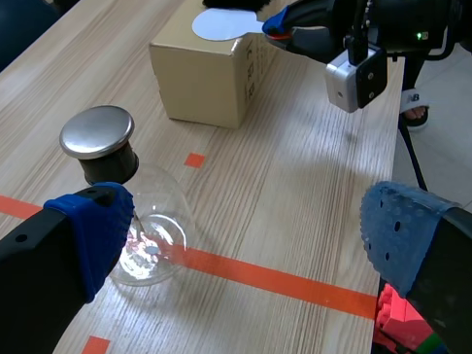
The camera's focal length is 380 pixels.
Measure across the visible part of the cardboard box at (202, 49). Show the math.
Actual size ≈ 13.9 cm
Edge pixels: (167, 22), (258, 93)
Size in the image = sqrt((258 - 167)^2 + (93 - 22)^2) = 115 px
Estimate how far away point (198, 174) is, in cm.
41.8
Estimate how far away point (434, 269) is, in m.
0.09
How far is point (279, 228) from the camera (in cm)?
36.2
